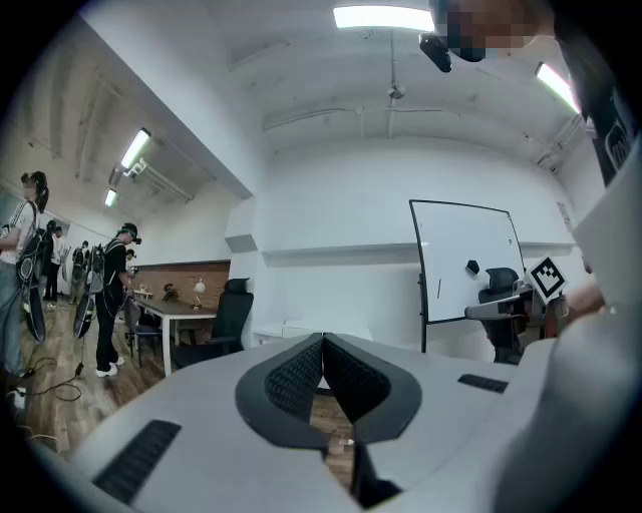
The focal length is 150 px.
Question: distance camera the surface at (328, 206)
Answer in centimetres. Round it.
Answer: 160

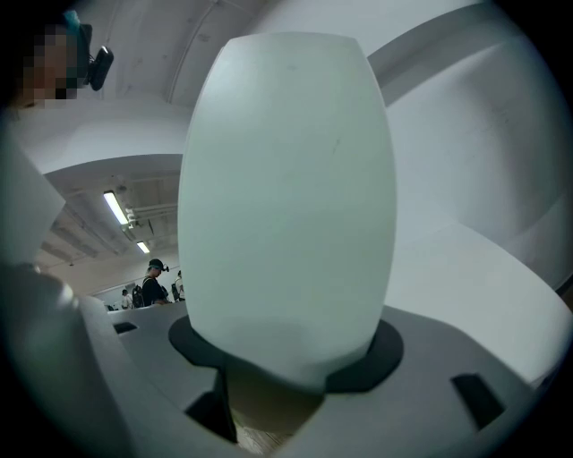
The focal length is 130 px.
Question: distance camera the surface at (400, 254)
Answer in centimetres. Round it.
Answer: 48

